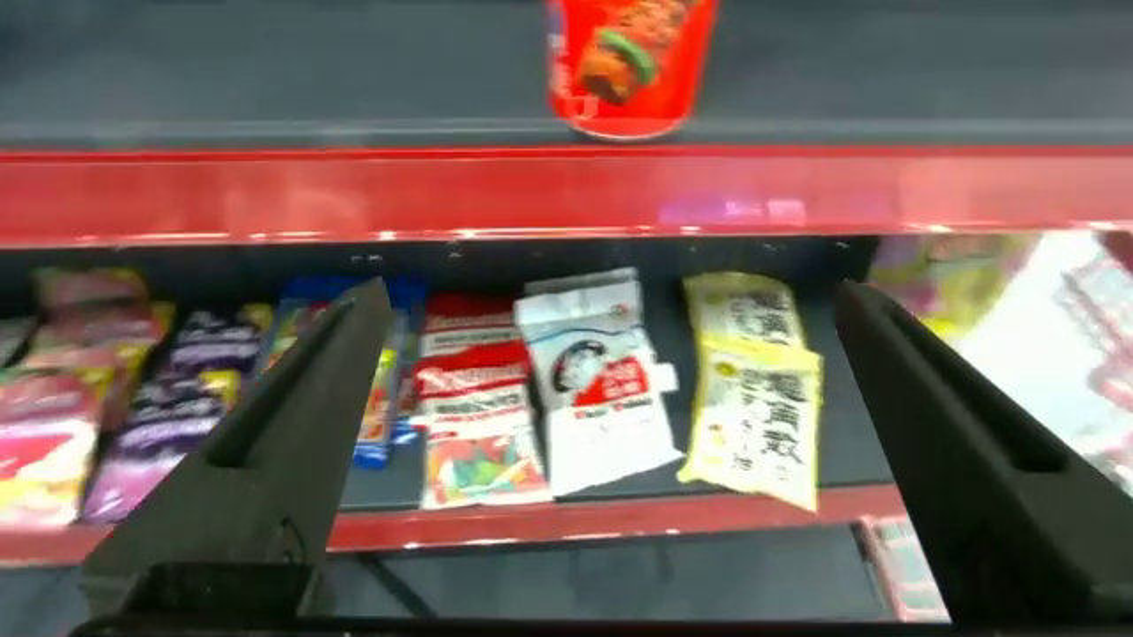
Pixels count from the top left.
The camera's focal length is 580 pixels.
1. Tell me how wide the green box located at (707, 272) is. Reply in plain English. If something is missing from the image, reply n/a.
n/a
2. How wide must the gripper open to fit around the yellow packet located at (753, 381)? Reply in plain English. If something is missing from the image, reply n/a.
The breadth of the yellow packet located at (753, 381) is about 12.9 centimetres.
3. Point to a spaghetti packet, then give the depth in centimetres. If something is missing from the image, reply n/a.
n/a
